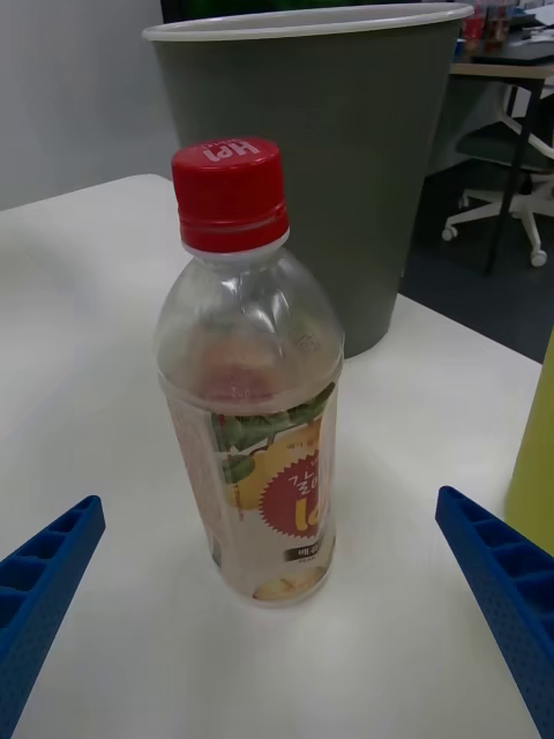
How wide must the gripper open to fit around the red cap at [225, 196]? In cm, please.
2.9 centimetres
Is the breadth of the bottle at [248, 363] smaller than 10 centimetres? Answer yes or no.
yes
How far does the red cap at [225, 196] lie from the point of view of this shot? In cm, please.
11.6 centimetres
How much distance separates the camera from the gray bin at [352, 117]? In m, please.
0.248 metres
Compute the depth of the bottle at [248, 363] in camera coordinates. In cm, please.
13.7 centimetres
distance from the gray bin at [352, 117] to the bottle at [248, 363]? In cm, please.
18.4 centimetres
